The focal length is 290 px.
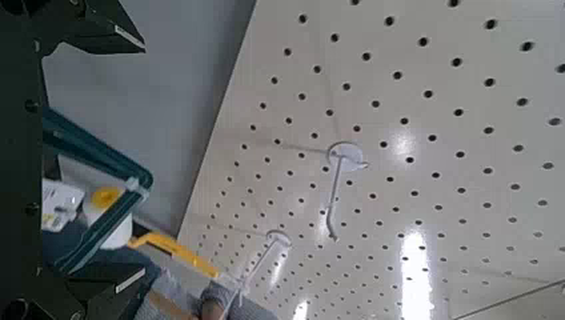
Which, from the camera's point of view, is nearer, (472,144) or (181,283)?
(472,144)

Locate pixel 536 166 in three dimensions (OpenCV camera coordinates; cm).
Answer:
(20.8, 0.2, 23.6)

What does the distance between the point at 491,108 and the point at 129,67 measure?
369 millimetres

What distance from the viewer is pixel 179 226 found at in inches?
20.27

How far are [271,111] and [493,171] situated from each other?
20.6 cm

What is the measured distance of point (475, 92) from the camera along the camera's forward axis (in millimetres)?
218

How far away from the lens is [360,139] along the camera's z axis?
27.0cm

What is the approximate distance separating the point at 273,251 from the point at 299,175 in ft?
0.509

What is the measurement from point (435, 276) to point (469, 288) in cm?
4.2

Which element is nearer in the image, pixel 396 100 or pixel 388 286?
pixel 396 100

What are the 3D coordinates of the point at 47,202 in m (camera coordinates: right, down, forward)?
(-0.233, 0.038, 0.282)

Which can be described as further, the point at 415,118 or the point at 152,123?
the point at 152,123

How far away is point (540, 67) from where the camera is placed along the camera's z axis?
0.646ft

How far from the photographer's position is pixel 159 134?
15.43 inches

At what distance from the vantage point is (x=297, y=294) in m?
0.470

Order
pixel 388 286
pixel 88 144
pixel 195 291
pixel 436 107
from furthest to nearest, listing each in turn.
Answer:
pixel 195 291 > pixel 388 286 > pixel 436 107 > pixel 88 144

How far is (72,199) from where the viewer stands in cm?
28.3

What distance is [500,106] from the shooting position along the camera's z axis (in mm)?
218

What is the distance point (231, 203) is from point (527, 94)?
0.319 metres

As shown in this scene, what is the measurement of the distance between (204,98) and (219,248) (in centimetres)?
24.6

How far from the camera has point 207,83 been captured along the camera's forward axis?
1.053 ft

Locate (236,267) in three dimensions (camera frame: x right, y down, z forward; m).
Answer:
(-0.079, 0.172, 0.476)

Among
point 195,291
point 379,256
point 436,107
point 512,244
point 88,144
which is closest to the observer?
point 88,144
